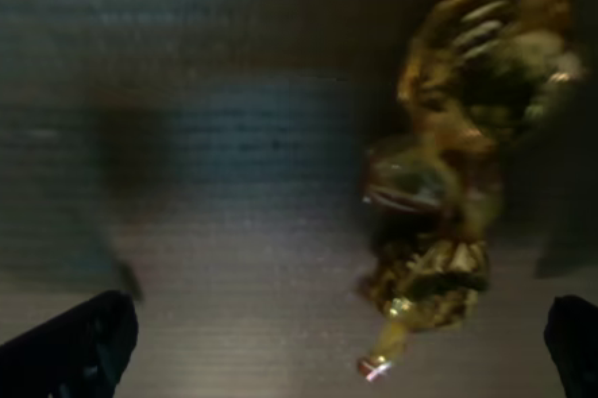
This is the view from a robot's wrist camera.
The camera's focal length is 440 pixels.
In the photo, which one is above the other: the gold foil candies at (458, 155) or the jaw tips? the gold foil candies at (458, 155)
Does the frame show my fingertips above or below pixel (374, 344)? above
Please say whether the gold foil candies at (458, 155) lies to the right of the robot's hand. yes
